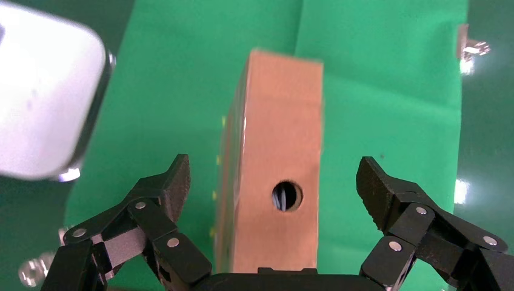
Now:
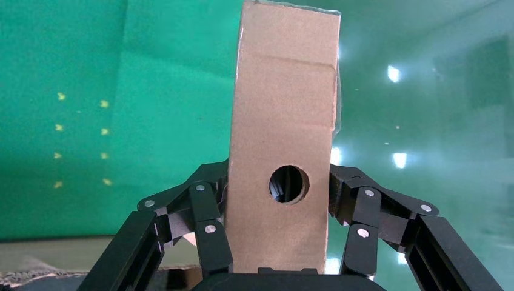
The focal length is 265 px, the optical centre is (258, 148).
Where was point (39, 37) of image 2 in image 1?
[201, 48]
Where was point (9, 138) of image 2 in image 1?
[164, 164]
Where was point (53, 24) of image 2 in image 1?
[216, 32]
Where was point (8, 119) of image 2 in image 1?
[165, 142]
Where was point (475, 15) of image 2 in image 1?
out of view
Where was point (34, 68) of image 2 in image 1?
[194, 83]
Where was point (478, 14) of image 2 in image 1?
out of view
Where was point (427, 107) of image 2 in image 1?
out of view
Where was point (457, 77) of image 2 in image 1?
out of view
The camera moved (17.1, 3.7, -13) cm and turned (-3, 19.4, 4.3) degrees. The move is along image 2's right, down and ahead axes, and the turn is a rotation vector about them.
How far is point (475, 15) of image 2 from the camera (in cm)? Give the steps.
Same point in image 1: out of view, so can't triangulate
Estimated depth: about 95.4 cm
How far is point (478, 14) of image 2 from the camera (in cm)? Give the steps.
Same point in image 1: out of view, so can't triangulate
Estimated depth: about 95.2 cm
